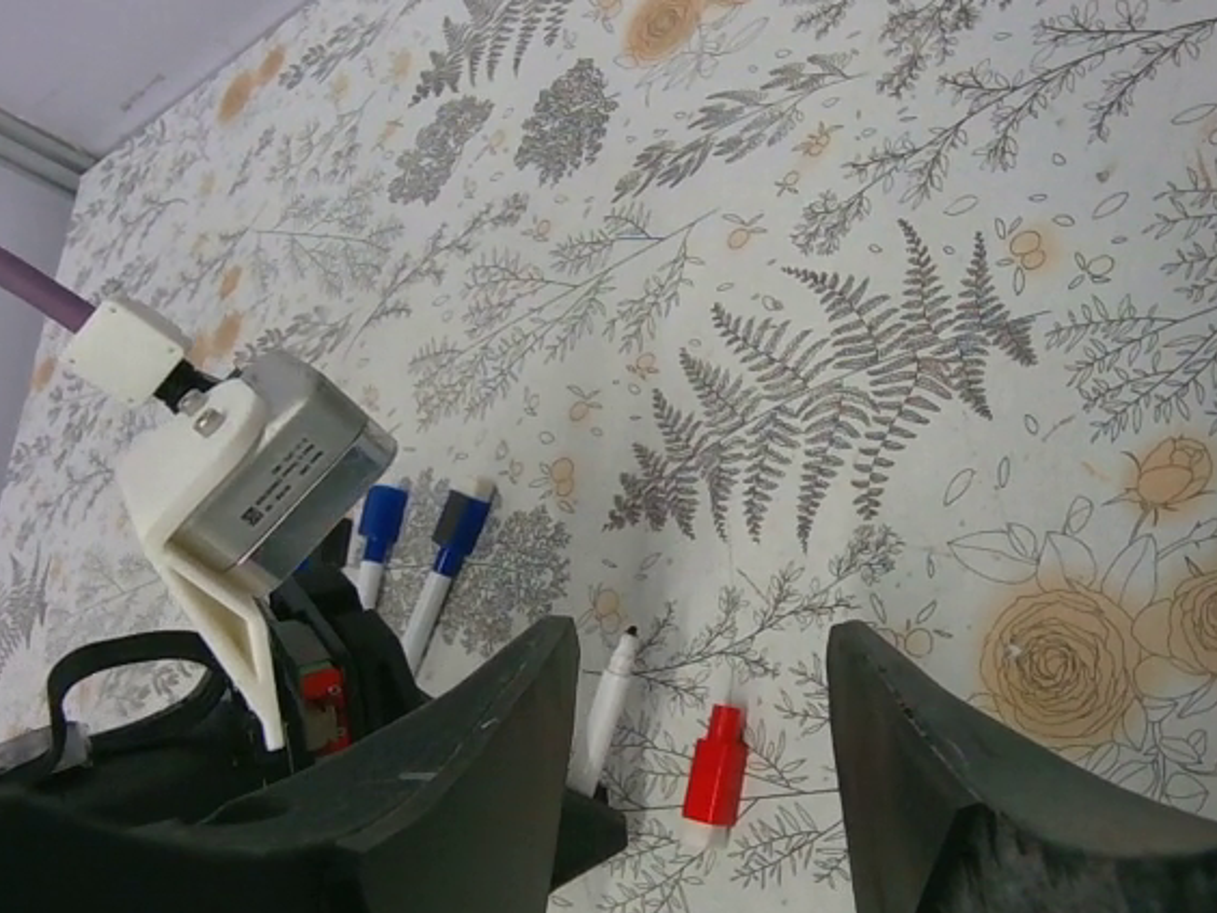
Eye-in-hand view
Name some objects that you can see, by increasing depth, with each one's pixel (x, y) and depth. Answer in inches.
red marker cap: [710, 808]; 10.7 in
blue-capped white marker: [462, 521]; 14.5 in

